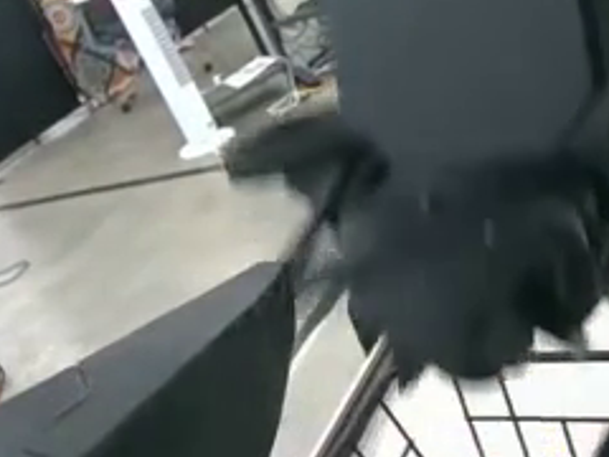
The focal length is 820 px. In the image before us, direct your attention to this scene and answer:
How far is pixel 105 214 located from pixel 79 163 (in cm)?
107.6

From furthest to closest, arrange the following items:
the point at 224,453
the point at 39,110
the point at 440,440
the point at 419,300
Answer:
the point at 39,110
the point at 440,440
the point at 419,300
the point at 224,453

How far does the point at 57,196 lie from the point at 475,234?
184.18 inches

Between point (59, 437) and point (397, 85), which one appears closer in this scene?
point (59, 437)

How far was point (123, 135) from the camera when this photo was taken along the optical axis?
5.17 meters

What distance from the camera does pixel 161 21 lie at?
4.07 m

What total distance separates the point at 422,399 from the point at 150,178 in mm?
3785

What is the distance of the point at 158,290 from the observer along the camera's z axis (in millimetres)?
3116

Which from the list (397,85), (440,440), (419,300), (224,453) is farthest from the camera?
(440,440)

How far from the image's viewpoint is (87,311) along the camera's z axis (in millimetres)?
3236

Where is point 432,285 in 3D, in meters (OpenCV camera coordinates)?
(0.029, 0.013, 0.184)

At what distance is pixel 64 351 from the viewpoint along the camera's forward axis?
3.05m

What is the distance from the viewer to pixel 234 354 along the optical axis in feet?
0.29

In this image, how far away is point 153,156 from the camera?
179.46 inches

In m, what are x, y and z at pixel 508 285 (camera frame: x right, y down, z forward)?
(0.044, 0.013, 0.175)

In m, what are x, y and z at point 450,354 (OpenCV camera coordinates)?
(0.034, 0.029, 0.188)

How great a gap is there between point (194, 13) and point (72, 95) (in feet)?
3.81

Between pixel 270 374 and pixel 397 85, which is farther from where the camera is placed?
pixel 397 85

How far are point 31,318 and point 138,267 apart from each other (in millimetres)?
432

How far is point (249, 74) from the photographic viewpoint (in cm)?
459.6

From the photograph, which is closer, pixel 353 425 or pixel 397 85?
pixel 397 85

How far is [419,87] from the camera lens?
0.15 metres
